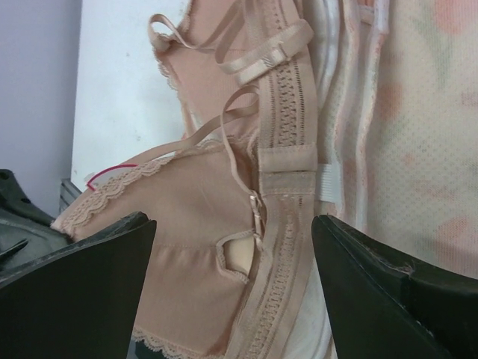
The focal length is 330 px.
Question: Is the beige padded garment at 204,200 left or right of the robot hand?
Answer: left

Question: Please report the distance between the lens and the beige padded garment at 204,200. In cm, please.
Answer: around 21.1 cm

